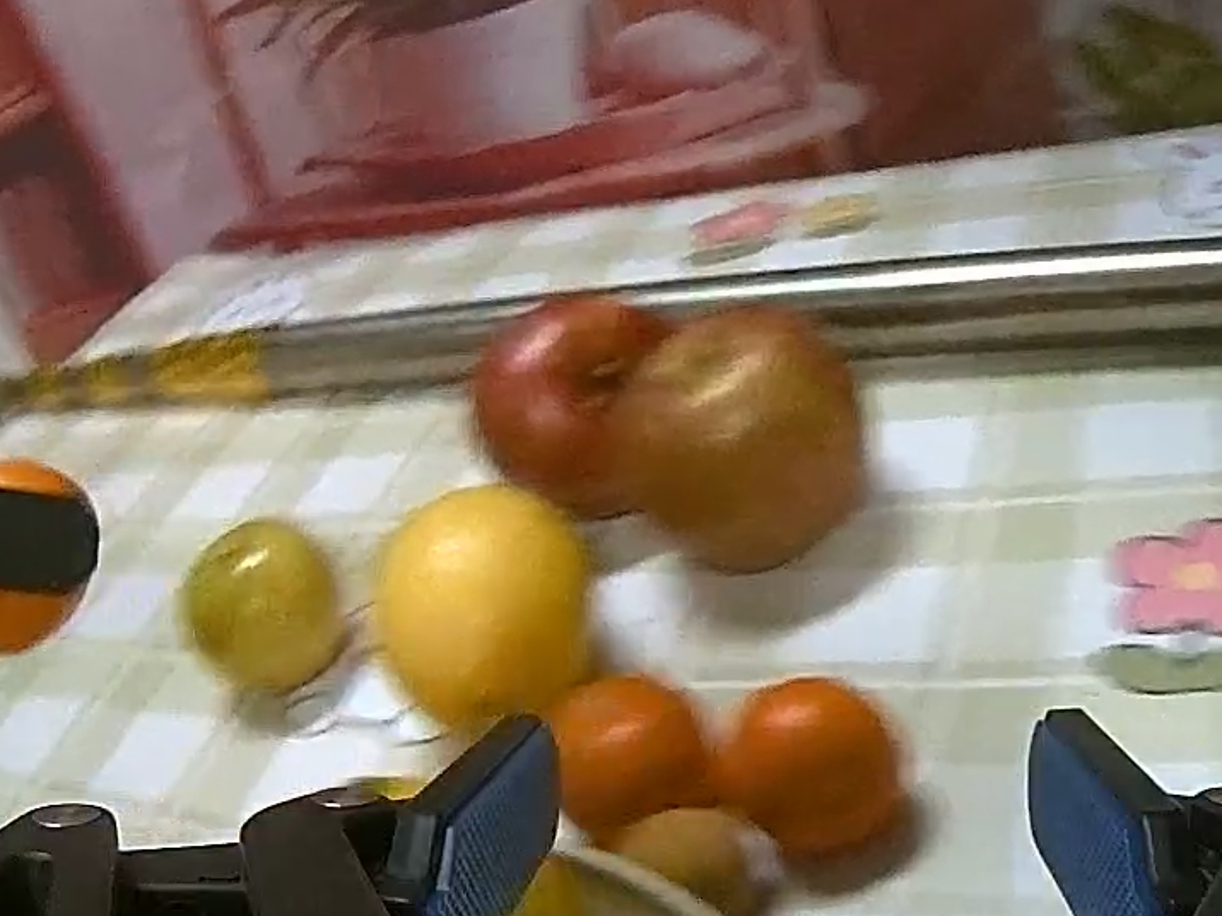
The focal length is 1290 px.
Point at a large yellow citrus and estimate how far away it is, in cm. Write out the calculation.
Position in the image: (487, 566)
Edge pixels: (376, 607), (587, 607)
Size in pixels = 587 - 376 = 211 px
True size ≈ 4.9 cm
Depth = focal length × true size / size in pixels = 1290 × 4.9 / 211 = 30.0 cm
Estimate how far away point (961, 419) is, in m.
0.354
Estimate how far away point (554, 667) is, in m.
0.280
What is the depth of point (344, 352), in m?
0.462
